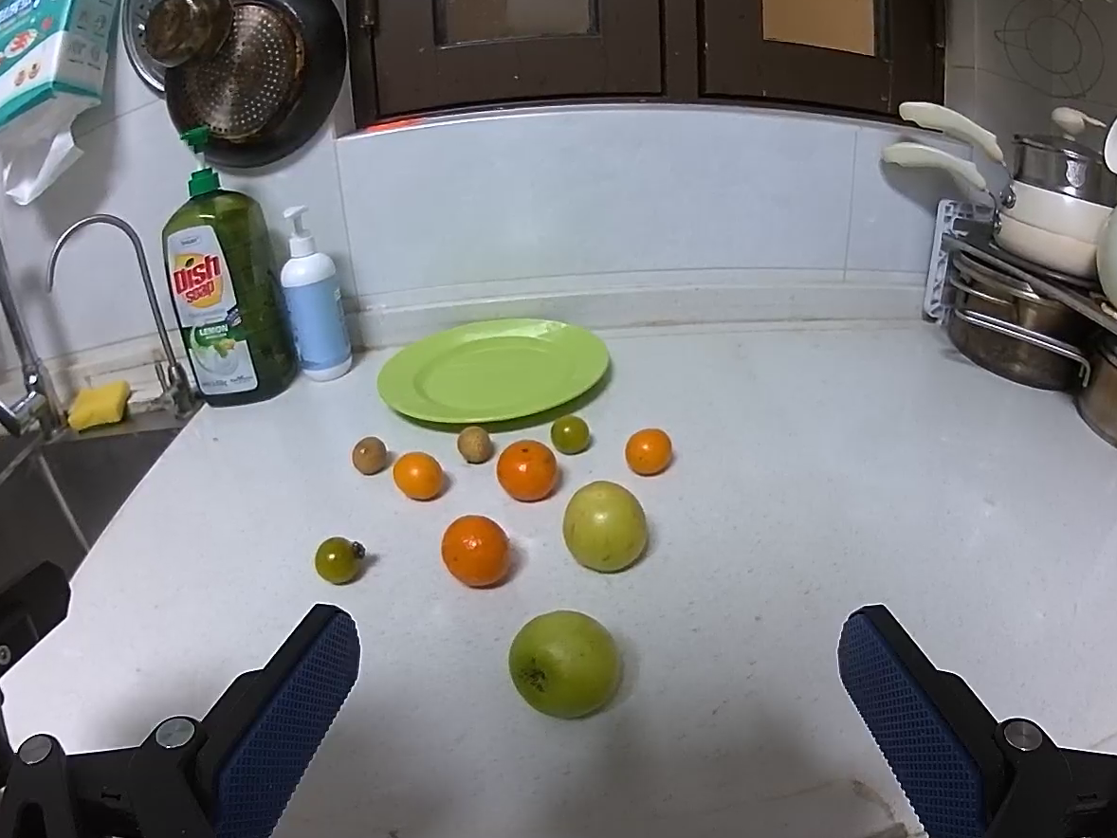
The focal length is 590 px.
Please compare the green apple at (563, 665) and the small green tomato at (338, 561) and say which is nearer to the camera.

The green apple.

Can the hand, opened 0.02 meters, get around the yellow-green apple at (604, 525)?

No.

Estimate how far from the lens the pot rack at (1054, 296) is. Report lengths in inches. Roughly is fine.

~18 inches.

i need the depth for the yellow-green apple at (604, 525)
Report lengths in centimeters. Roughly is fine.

~32 centimeters.

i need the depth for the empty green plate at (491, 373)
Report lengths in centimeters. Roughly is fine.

~56 centimeters.

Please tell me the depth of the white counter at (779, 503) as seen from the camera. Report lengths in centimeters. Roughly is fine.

~39 centimeters.

